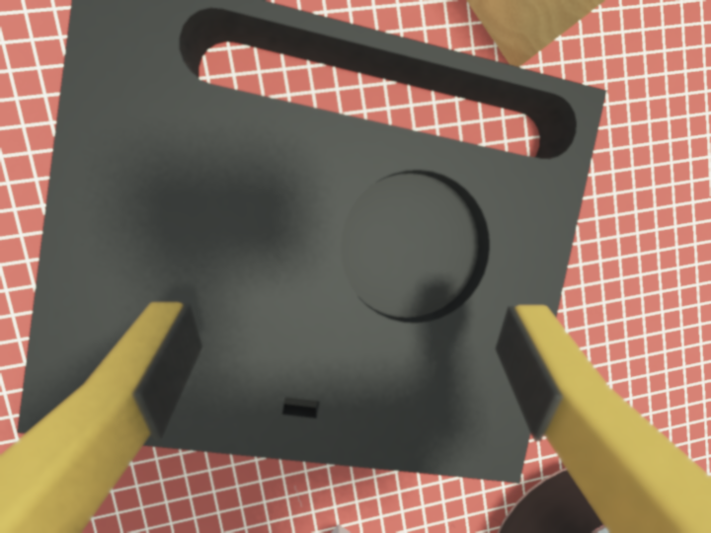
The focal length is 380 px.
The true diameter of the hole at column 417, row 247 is 0.047 meters.
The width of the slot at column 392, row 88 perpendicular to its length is 0.020 meters.
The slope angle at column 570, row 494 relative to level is 90°.
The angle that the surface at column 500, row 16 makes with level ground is 90°.
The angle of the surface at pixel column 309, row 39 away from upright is 0°.
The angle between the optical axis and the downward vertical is 9°.
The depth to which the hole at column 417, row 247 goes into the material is 0.008 meters.
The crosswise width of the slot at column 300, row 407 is 0.006 meters.
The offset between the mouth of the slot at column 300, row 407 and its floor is 0.008 meters.
